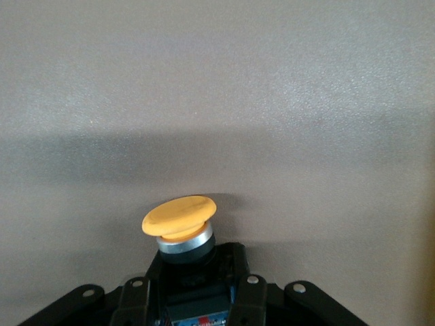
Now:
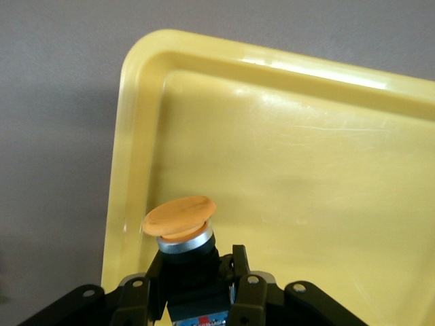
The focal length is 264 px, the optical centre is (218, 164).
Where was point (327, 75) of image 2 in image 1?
out of view
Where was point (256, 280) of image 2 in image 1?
on the gripper
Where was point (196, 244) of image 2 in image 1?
moved
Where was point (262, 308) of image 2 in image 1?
on the gripper
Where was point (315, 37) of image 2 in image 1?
out of view
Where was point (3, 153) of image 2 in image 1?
[253, 126]
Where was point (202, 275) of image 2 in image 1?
moved
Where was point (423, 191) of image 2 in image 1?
out of view
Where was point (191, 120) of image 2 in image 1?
out of view
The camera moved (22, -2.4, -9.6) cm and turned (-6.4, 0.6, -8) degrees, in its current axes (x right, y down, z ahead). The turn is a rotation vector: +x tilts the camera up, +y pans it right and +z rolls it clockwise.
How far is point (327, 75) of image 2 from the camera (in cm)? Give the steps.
Same point in image 1: out of view, so can't triangulate
Depth by eye ≈ 18.1 cm
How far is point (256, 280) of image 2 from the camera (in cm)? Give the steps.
Same point in image 1: it moves with the camera, so can't triangulate
Depth by eye ≈ 11.6 cm
